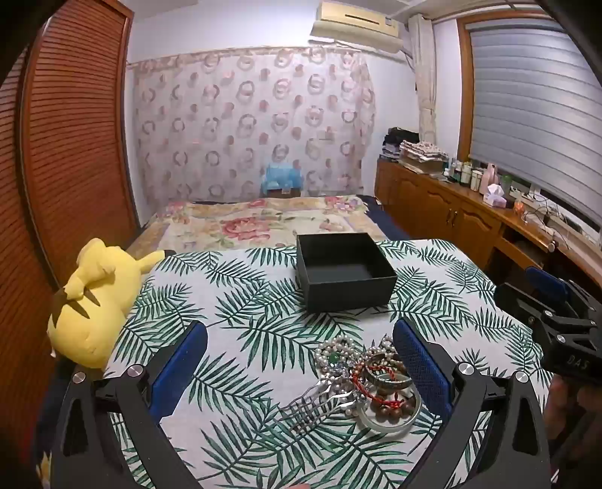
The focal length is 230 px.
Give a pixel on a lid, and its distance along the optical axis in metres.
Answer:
[344,271], 0.399 metres

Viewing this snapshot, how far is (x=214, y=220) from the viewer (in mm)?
1262

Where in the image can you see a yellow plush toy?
[90, 305]

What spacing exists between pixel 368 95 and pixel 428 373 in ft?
7.908

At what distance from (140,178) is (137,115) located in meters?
0.643

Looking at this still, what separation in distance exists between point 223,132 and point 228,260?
6.022ft

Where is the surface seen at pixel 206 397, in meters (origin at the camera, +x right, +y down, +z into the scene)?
(-0.103, 0.154, 0.204)

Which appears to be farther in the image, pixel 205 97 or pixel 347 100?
pixel 347 100

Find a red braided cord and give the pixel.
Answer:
(366, 391)

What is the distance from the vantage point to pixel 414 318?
1.009 ft

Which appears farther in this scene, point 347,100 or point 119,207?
point 347,100

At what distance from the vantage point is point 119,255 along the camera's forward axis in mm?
542

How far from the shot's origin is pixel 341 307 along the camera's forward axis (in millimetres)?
318

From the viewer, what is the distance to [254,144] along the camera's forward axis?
74.91 inches

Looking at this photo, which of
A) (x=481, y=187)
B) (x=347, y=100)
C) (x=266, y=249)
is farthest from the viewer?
(x=347, y=100)

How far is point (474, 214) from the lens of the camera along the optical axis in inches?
43.70

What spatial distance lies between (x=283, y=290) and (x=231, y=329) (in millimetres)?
105

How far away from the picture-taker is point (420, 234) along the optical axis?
1690 millimetres

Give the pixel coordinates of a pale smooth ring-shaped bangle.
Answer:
(391,421)

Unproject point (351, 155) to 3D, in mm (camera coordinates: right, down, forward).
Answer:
(490, -981, 2070)

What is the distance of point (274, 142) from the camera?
6.352 feet
